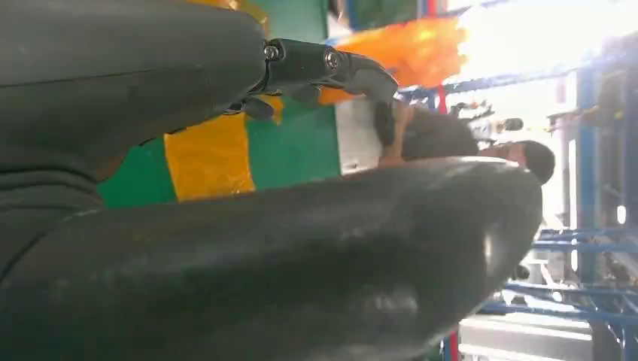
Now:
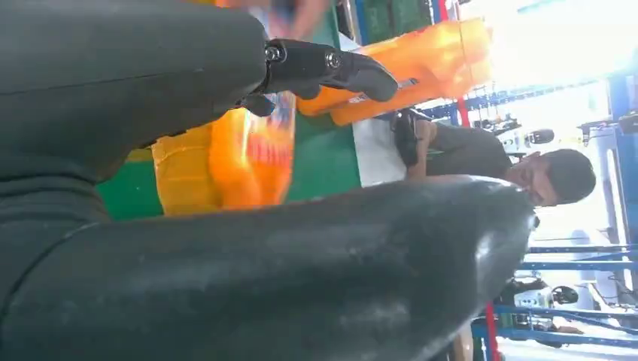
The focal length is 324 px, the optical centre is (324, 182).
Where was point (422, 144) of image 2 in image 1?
[399, 126]
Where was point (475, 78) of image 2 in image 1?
[446, 72]
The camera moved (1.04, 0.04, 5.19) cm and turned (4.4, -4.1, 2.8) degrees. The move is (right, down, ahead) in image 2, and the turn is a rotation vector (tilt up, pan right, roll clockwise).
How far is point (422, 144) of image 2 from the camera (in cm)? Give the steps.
Same point in image 1: (399, 126)
Lens distortion: small
Corrected for the turn = (399, 126) rotated by (-4.4, 4.1, -2.8) degrees = (421, 146)
Shift in y = 146 − 144 = 2 px, too small to triangulate
Depth ≈ 107.4 cm
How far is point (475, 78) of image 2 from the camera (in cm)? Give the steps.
Same point in image 1: (446, 72)
Lens distortion: small
Corrected for the turn = (446, 72) rotated by (-4.4, 4.1, -2.8) degrees = (465, 90)
Shift in y = 90 − 78 = 12 px
Pixels from centre = 90 − 182 = -92 px
Depth = (focal length × move down − pixels from centre × move ahead) / shift = (324 × 0.04 − (-92) × 5.19) / 12 = (12.96 − (-477.48)) / 12 = 490.44 / 12 = 40.9 cm
